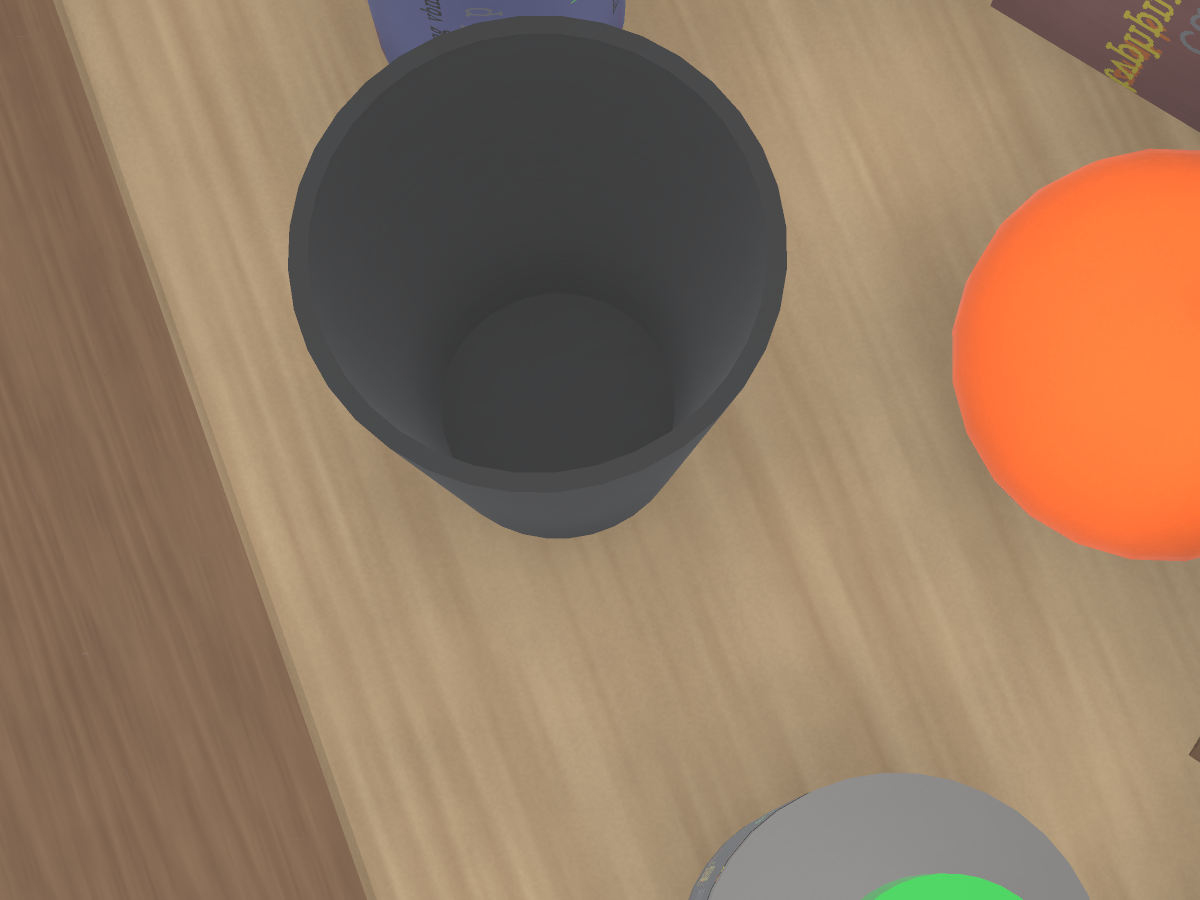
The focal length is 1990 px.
camera range to the cup at x=539, y=265 (inches): 15
the spot at x=54, y=747 observed depth (inches): 48
nearest to cam (the spot at x=1054, y=829|the spot at x=372, y=121): spot at x=372, y=121
the spot at x=1010, y=357 depth (from camera) (inches): 14
